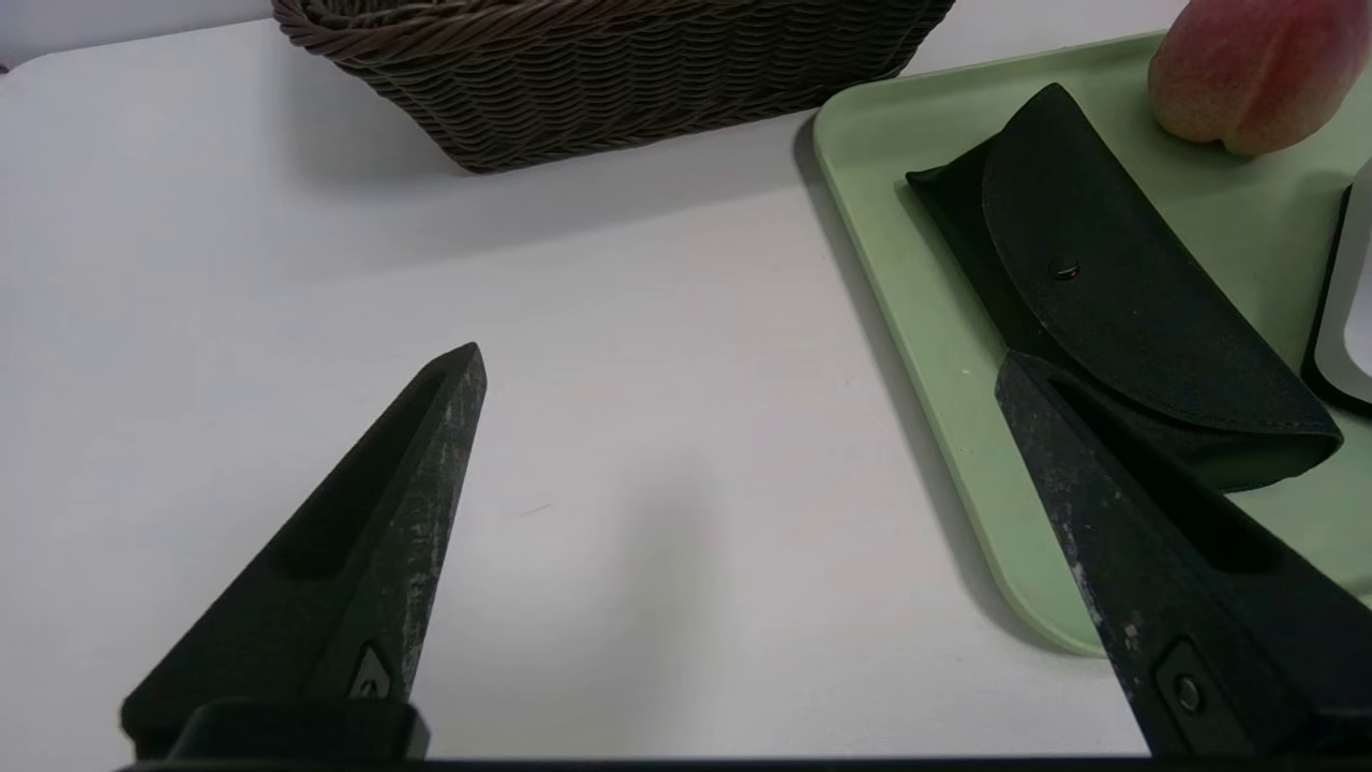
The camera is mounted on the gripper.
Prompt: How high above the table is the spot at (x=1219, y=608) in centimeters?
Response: 16.5

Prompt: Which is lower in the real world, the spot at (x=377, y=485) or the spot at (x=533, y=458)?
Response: spot at (x=533, y=458)

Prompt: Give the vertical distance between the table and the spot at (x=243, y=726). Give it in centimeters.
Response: 17.7

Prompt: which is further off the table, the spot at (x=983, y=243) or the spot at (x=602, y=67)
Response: spot at (x=602, y=67)

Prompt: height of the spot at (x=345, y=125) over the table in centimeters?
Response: 0.0

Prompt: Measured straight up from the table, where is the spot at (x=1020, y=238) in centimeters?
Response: 3.3

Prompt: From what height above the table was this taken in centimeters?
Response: 23.9

